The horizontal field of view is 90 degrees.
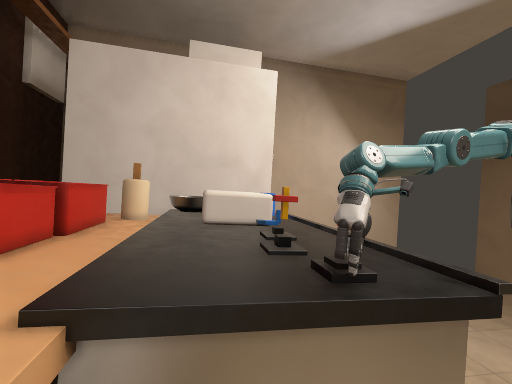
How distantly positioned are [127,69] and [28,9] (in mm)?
761

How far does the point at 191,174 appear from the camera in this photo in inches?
73.26

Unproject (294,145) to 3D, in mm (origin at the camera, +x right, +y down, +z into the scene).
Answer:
(460, -556, 3064)

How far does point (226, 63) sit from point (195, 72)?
0.786 ft

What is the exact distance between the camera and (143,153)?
5.882ft

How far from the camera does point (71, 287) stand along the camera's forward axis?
0.364 m

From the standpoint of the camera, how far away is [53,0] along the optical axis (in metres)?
2.235

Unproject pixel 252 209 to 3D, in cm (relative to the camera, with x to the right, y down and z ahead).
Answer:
(-1.5, 7.4, 108.0)

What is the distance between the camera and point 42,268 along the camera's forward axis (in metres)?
0.489

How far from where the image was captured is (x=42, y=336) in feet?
0.919

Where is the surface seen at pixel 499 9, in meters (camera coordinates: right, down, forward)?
(1.933, -1.449, 2.034)

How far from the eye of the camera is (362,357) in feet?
1.370

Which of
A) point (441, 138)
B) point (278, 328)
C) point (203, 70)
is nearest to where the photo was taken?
point (278, 328)

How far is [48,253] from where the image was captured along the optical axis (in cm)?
58.9

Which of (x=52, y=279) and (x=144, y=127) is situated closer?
(x=52, y=279)

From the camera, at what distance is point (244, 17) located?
230.8 cm

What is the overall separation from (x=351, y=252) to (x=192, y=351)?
284mm

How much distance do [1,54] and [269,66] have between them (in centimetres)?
232.5

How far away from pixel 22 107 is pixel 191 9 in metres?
1.590

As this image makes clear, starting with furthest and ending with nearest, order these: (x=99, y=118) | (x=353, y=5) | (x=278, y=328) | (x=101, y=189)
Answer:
(x=353, y=5)
(x=99, y=118)
(x=101, y=189)
(x=278, y=328)

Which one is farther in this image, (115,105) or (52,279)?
(115,105)

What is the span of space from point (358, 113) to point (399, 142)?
0.690 metres

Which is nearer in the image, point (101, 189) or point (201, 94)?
point (101, 189)
